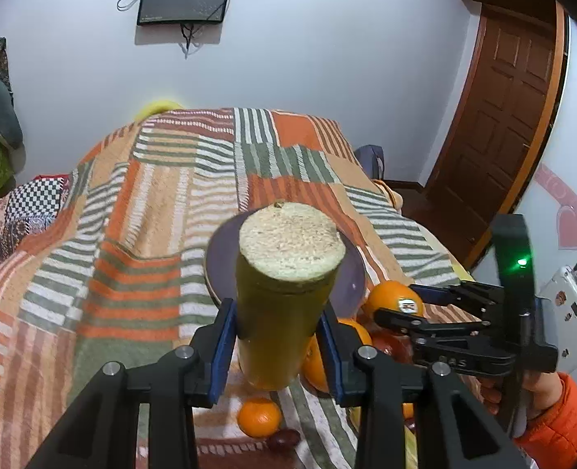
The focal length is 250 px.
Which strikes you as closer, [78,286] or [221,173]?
[78,286]

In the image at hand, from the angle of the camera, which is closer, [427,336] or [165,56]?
[427,336]

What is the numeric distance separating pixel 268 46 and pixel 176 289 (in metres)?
1.266

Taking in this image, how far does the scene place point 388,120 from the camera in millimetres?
1582

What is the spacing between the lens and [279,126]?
59.9cm

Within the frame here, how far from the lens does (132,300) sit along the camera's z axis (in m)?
0.228

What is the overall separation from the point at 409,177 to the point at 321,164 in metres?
1.898

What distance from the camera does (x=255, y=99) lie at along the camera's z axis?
119.2 centimetres

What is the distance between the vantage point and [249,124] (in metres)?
0.564

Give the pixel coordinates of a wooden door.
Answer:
(496, 120)

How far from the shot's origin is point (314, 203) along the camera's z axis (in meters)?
0.443

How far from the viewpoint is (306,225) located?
84mm

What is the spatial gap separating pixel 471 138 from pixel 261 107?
1.665m

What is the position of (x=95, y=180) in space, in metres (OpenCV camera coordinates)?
(-0.356, -0.104, 0.358)

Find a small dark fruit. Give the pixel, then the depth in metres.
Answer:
[283,441], 0.142 metres

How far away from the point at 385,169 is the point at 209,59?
153.3cm

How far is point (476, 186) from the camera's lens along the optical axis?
1.576m

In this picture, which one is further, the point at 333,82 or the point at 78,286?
the point at 333,82

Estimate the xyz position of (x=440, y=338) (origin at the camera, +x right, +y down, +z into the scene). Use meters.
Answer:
(0.111, 0.074, 0.147)
